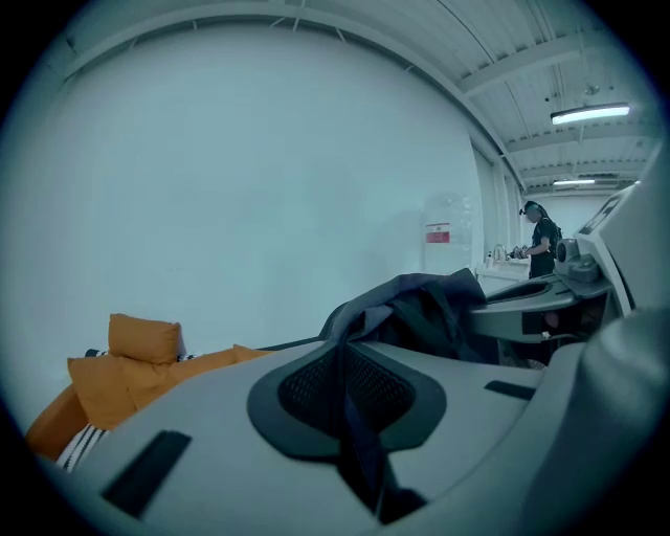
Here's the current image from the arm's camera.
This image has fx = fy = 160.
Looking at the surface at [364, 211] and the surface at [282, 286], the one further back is the surface at [364, 211].
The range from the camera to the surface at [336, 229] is 715 mm.
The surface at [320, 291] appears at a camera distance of 710 mm.
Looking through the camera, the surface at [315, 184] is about 660 mm away.
